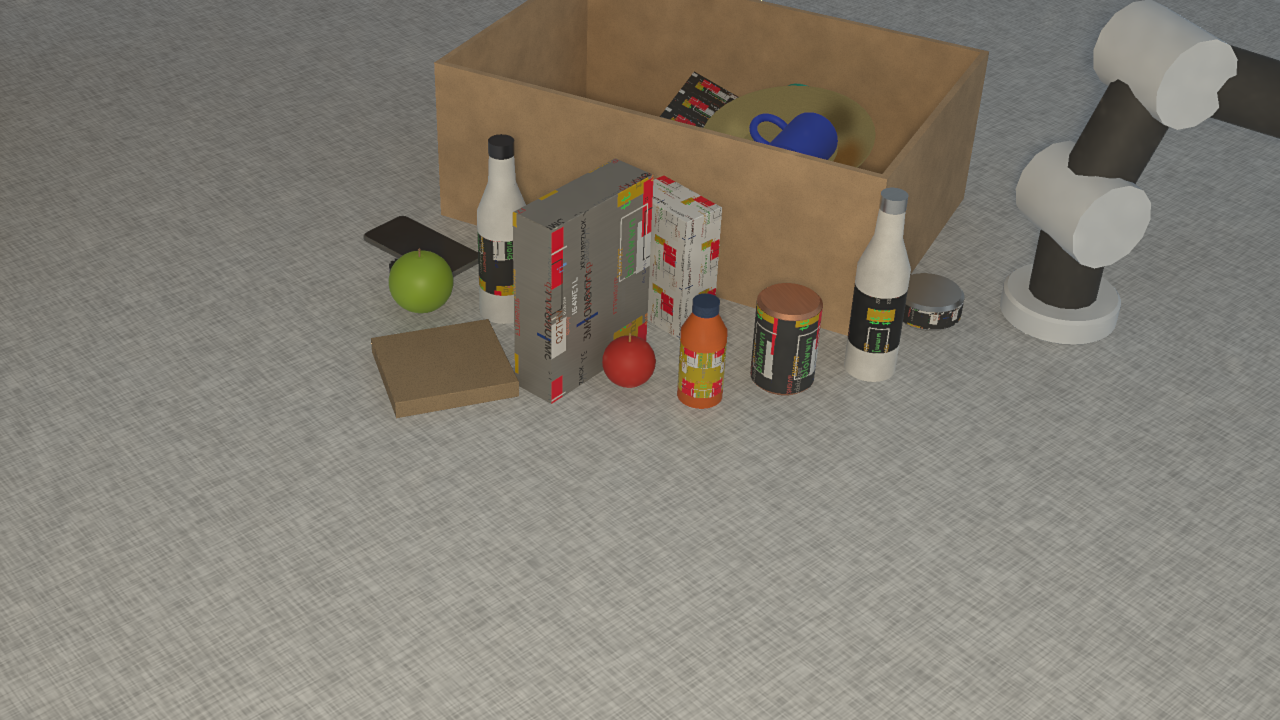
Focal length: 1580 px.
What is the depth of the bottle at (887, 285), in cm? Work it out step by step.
Real size ≈ 5.9 cm
Opposite edges: (855, 281), (907, 288)
Apparent size = √((907 - 855)² + (288 - 281)²) = 52 px
Distance from the camera = focal length × real size / apparent size = 1580 × 5.9 / 52 = 179.3 cm
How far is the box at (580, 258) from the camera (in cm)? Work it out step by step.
Real size ≈ 24.3 cm
Opposite edges: (575, 387), (584, 174)
Apparent size = √((584 - 575)² + (387 - 174)²) = 213 px
Distance from the camera = focal length × real size / apparent size = 1580 × 24.3 / 213 = 180.3 cm
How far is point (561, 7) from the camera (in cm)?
222.8
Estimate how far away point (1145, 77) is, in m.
1.747
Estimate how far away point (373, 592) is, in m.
1.517
